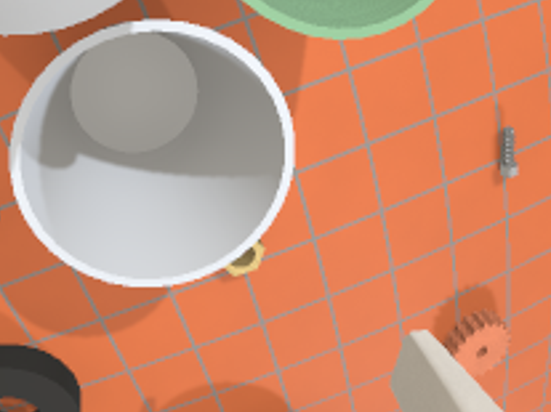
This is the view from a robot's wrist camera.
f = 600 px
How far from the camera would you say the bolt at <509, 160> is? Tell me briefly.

Roughly 298 mm from the viewpoint.

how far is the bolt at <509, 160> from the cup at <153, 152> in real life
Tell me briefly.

roughly 180 mm

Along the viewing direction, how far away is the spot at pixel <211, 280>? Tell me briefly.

Estimated at 286 mm.

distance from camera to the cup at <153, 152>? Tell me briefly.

Approximately 243 mm.

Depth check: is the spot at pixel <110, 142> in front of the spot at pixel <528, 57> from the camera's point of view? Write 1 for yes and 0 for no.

1

